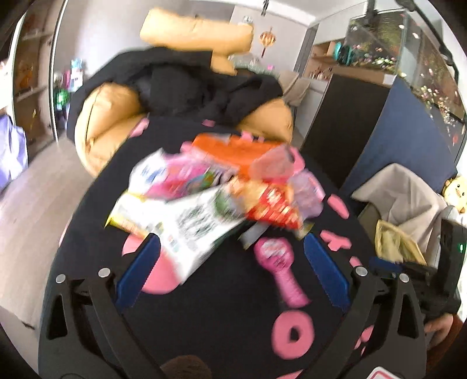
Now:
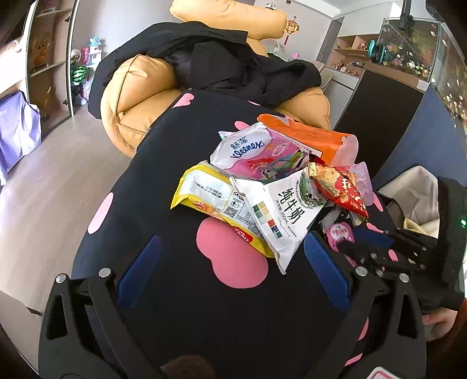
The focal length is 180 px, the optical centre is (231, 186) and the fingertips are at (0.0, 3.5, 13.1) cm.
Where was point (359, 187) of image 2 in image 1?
[302, 197]
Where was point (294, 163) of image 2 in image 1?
[213, 181]
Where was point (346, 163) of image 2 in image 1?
[275, 175]
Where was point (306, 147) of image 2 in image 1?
[225, 164]
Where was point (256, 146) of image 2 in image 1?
[163, 170]
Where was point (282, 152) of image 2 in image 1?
[189, 174]
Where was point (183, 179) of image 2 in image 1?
[115, 203]
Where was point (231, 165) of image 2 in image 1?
[148, 189]
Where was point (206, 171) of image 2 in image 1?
[131, 196]
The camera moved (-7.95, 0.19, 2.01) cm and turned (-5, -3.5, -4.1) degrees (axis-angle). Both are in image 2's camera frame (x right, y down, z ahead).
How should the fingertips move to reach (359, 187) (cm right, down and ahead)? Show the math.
In image 1: (302, 197)
Lens distortion: too large to triangulate
Estimated depth ~ 23.8 cm
Right of the camera ~ 20.8 cm
Down from the camera ~ 0.3 cm
Offset = (right, down, depth) - fingertips = (20.8, 0.3, 23.8) - (0.0, 3.5, 13.1) = (20.8, -3.2, 10.7) cm
If I closed now, would that point be between the fingertips? no
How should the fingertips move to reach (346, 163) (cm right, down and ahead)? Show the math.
In image 1: (275, 175)
Lens distortion: too large to triangulate
Estimated depth ~ 19.9 cm
Right of the camera ~ 15.0 cm
Down from the camera ~ -3.0 cm
Offset = (right, down, depth) - fingertips = (15.0, -3.0, 19.9) - (0.0, 3.5, 13.1) = (15.0, -6.5, 6.8) cm
If I closed now, would that point be between the fingertips? no
